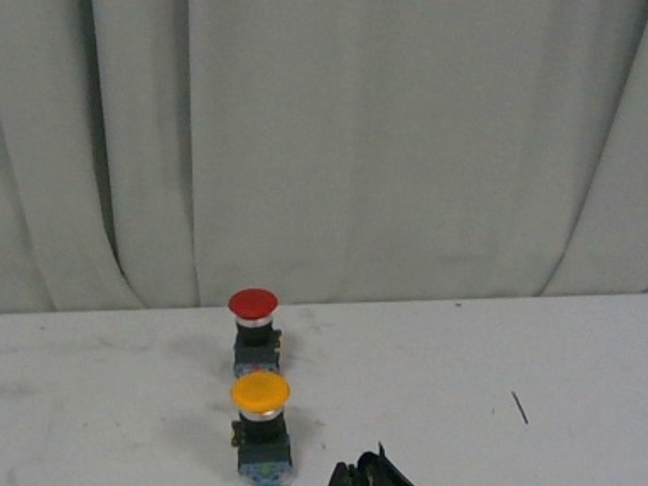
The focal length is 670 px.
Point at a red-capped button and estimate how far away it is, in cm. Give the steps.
Pixel: (250, 304)
Opposite edges: (228, 304), (277, 304)
Size in pixels = 277 - 228 = 49 px
Real size ≈ 3.8 cm
Distance = focal length · real size / size in pixels = 670 · 3.8 / 49 = 52.0 cm
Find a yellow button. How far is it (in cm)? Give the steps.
Pixel: (262, 392)
Opposite edges: (232, 392), (289, 392)
Size in pixels = 289 - 232 = 57 px
Real size ≈ 3.6 cm
Distance = focal length · real size / size in pixels = 670 · 3.6 / 57 = 42.3 cm
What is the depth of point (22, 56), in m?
0.496
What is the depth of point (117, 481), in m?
0.471
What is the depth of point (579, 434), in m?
0.495
